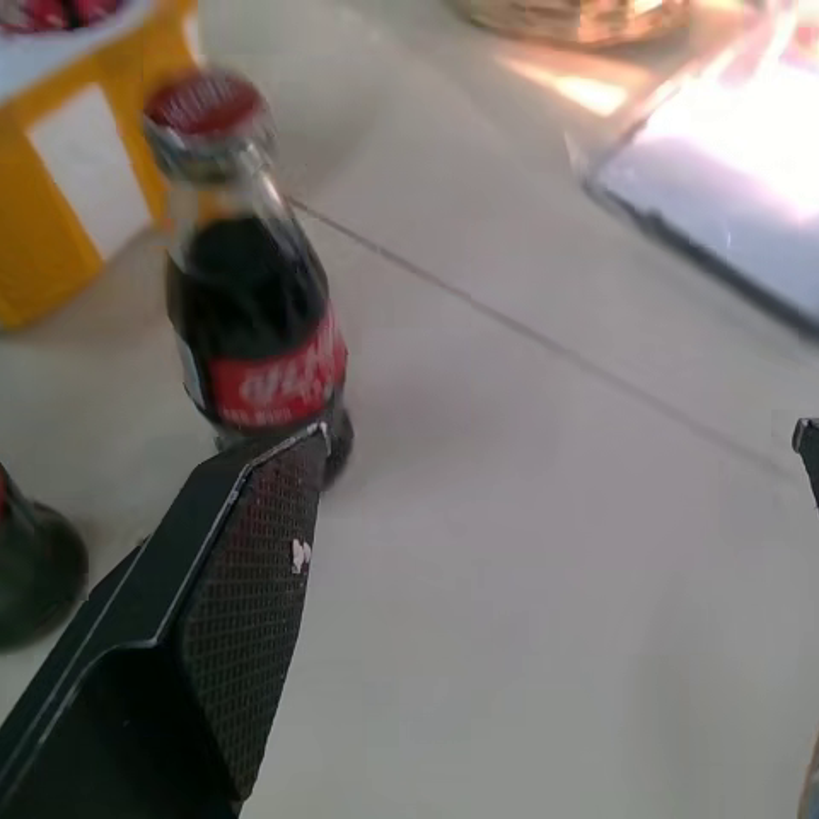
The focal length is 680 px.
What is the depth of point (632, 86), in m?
0.48
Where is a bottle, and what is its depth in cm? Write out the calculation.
Position in the image: (249, 299)
Opposite edges: (168, 297), (320, 264)
Span in pixels = √((320 - 168)² + (297 - 264)²) = 156 px
Real span ≈ 4.5 cm
Depth = focal length · real span / span in pixels = 680 · 4.5 / 156 = 19.6 cm
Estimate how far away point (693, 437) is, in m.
0.35
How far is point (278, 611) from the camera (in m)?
0.08
